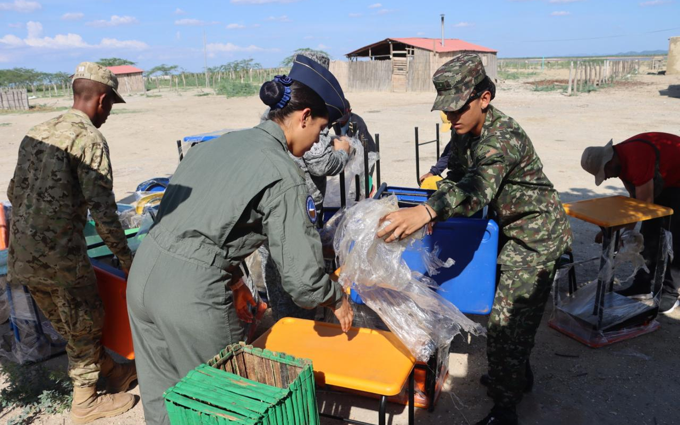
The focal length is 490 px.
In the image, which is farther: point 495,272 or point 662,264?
point 662,264

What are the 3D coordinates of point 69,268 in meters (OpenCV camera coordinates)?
(-1.52, 0.31, 2.74)

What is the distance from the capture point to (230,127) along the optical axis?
1580 cm

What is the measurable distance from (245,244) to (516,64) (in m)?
73.6

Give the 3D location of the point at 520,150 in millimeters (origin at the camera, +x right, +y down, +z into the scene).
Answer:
(865, -297, 2344)

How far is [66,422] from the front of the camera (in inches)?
122

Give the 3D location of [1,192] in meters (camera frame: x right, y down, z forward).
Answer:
(-6.06, -0.36, 8.76)

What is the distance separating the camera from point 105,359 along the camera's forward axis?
3146 millimetres

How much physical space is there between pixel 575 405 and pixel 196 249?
2570mm

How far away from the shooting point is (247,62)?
160ft

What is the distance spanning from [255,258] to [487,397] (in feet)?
6.84

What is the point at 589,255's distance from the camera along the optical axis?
5109mm

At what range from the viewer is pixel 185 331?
6.07ft

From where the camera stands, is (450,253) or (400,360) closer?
(400,360)

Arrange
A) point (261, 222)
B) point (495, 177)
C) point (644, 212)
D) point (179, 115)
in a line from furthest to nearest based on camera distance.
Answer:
point (179, 115) > point (644, 212) > point (495, 177) > point (261, 222)

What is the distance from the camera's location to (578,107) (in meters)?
17.6

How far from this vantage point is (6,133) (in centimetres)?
1664

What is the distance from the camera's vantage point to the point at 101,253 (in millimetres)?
3799

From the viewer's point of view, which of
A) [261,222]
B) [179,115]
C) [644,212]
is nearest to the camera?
[261,222]

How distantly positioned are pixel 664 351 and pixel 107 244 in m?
3.86

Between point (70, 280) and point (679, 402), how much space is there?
3.71m

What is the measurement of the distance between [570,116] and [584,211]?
526 inches

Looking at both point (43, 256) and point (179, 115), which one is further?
point (179, 115)
